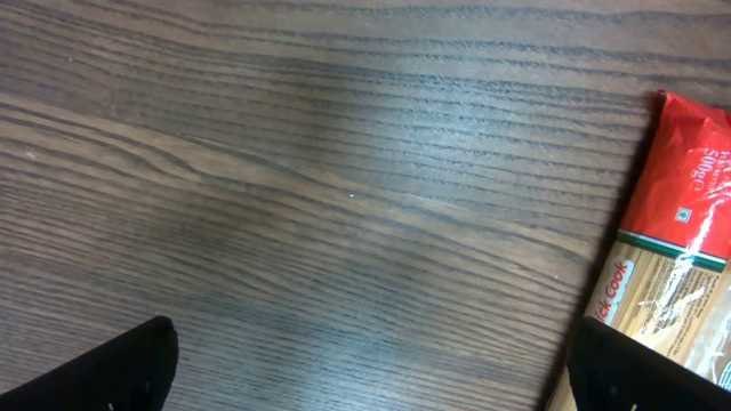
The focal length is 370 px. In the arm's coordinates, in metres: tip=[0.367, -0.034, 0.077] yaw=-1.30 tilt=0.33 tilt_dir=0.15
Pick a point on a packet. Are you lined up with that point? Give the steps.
Packet: at (660, 297)
Going straight down, the gripper lands at: (358, 253)
Error right in the picture ≈ 0.136 m
Error up in the picture ≈ -0.014 m
Picture right, in the arm's axes = (cos(yaw), sin(yaw)) = (cos(-1.30), sin(-1.30)) = (0.267, -0.964)
Picture up, in the arm's axes = (-sin(yaw), cos(yaw)) = (0.964, 0.267)
Move = error right × picture right + error up × picture up = 0.136 × (0.267, -0.964) + (-0.014) × (0.964, 0.267) = (0.023, -0.135) m
Target = tip + move = (0.367, -0.034) + (0.023, -0.135) = (0.390, -0.169) m
Distance to move = √(0.023² + (-0.135)²) = 0.137 m
Lined up (within 0.02 m)? 0.137 ≥ 0.02, so no
